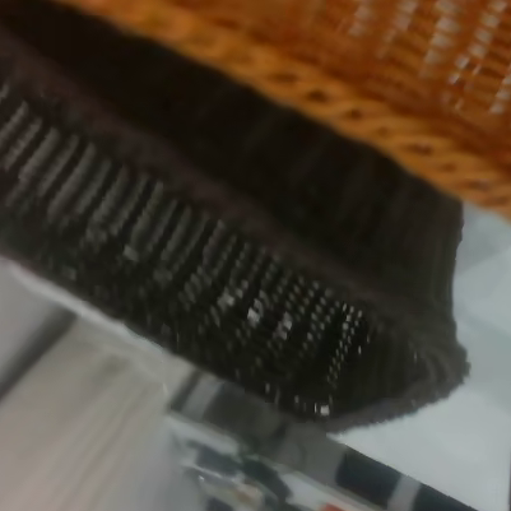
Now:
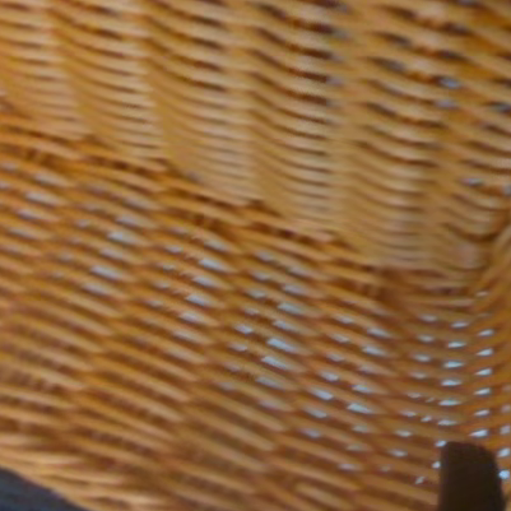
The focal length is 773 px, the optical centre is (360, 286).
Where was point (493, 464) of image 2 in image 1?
on the gripper
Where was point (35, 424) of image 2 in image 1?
[250, 32]
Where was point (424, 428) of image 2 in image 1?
out of view
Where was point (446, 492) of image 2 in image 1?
on the gripper
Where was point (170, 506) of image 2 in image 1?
[360, 100]
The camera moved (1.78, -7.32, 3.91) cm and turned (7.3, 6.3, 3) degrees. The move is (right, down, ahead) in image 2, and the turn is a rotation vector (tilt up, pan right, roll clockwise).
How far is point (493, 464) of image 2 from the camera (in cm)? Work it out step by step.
Match in image 1: it moves with the camera, so can't triangulate
Estimated depth ≈ 11.3 cm
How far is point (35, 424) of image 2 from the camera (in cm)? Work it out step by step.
Match in image 1: (250, 32)
Lens distortion: small
With the camera's turn undone = (250, 32) rotated by (-7.3, -6.3, -3) degrees = (156, 141)
Disparity in y = 141 - 424 = -283 px
Pixels from centre = 141 - 286 = -145 px
Depth = (focal length · move down - pixels from centre · move ahead) / disparity = (773 · (-7.32) - (-145) · 3.91) / (-283) = (-5658.36 - (-566.95)) / (-283) = -5091.41 / (-283) = 18.0 cm
